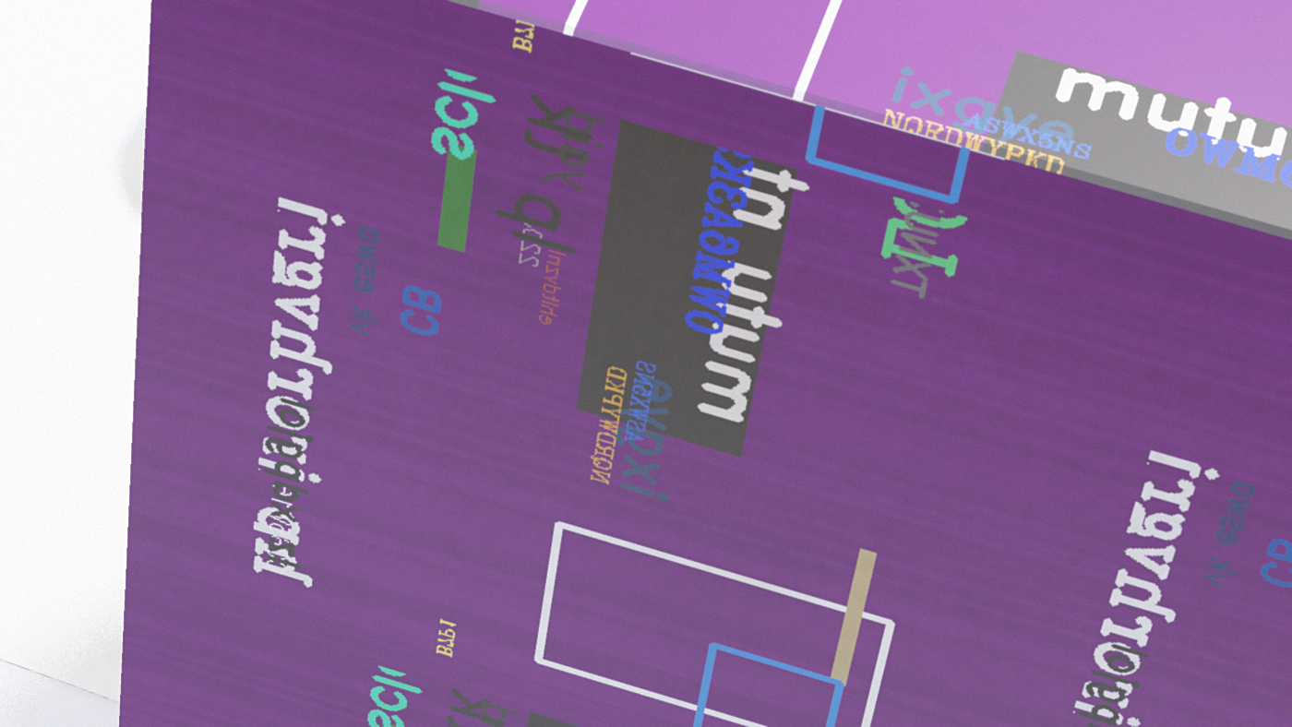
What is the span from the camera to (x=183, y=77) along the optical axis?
547 millimetres

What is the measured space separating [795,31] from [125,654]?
0.163m

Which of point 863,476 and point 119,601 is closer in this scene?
point 863,476

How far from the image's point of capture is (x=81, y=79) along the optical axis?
0.953 m

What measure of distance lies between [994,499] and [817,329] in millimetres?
34

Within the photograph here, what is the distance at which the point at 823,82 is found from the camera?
52.1 cm

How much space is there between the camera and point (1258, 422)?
535 millimetres

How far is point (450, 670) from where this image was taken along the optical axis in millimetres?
613

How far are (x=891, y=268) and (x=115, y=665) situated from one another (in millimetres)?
341

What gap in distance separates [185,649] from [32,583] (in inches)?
9.16

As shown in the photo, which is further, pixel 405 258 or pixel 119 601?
pixel 119 601

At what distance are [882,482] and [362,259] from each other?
0.241 ft

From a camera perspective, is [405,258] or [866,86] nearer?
[866,86]

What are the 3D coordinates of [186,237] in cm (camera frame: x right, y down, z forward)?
(-6.0, -1.7, 56.7)

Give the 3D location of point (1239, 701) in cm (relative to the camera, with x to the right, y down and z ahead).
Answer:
(7.8, 4.5, 57.1)

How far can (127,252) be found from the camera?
91.8 cm

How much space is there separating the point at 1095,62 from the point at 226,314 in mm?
124

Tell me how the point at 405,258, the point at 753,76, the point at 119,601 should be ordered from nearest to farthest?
the point at 753,76 < the point at 405,258 < the point at 119,601

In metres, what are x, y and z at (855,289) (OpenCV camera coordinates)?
(0.026, -0.009, 0.539)

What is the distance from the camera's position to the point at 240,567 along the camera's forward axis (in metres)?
0.610

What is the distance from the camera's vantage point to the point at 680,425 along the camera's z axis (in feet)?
1.853

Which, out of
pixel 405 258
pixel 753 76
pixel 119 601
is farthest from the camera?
pixel 119 601

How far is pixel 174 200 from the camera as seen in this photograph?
1.846 ft
